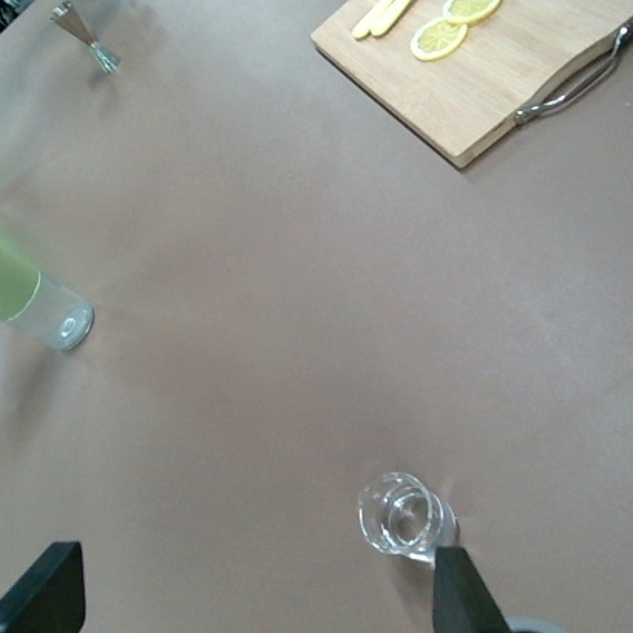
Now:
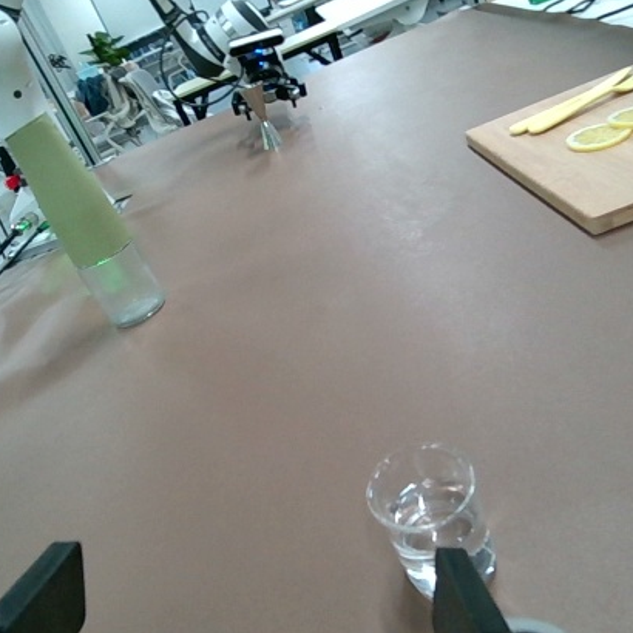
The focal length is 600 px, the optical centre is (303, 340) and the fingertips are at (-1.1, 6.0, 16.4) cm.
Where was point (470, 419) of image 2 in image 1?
[410, 396]
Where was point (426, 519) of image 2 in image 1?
[402, 504]
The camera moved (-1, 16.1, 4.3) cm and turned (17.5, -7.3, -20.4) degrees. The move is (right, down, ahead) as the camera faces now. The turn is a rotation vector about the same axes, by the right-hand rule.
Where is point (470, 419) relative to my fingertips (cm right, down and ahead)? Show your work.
Match in image 1: (410, 396)
Lens distortion: small
Without the rotation = (410, 396) rotated by (-17.5, 7.3, 20.4) degrees = (439, 648)
Disparity in y = 648 − 419 = 229 px
Pixels from centre = 648 − 340 = 308 px
Depth = (focal length × move down − pixels from centre × move ahead) / disparity = (600 × 16.1 − 308 × 4.3) / 229 = (9660 − 1324.4) / 229 = 8335.6 / 229 = 36.4 cm
Right of the camera = (x − centre x) × depth / focal length = (470 − 303) × 36.4 / 600 = 10.1 cm
Down from the camera = (y − centre y) × depth / focal length = (419 − 340) × 36.4 / 600 = 4.8 cm
From the fingertips = (right, down, depth) − fingertips = (10.1, 4.8, 36.4) − (-1.1, 6.0, 16.4) = (11.2, -1.2, 20.0) cm
Between the fingers? no
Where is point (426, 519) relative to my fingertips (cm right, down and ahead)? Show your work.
Match in image 1: (402, 504)
Lens distortion: small
Without the rotation = (402, 504) rotated by (-17.5, 7.3, 20.4) degrees = (391, 776)
Disparity in y = 776 − 519 = 257 px
Pixels from centre = 776 − 340 = 436 px
Depth = (focal length × move down − pixels from centre × move ahead) / disparity = (600 × 16.1 − 436 × 4.3) / 257 = (9660 − 1874.8) / 257 = 7785.2 / 257 = 30.3 cm
Right of the camera = (x − centre x) × depth / focal length = (426 − 303) × 30.3 / 600 = 6.2 cm
Down from the camera = (y − centre y) × depth / focal length = (519 − 340) × 30.3 / 600 = 9.0 cm
From the fingertips = (right, down, depth) − fingertips = (6.2, 9.0, 30.3) − (-1.1, 6.0, 16.4) = (7.3, 3.0, 13.9) cm
Between the fingers? no
